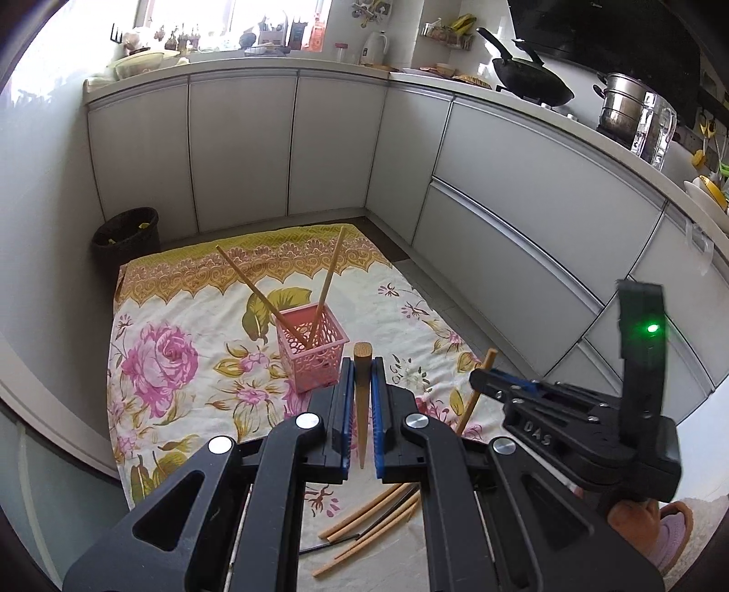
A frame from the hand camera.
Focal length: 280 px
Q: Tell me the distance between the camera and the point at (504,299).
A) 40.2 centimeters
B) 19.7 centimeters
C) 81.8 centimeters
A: C
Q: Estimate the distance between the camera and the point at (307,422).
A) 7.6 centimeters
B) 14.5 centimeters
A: A
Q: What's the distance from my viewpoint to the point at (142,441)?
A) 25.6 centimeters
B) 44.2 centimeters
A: A
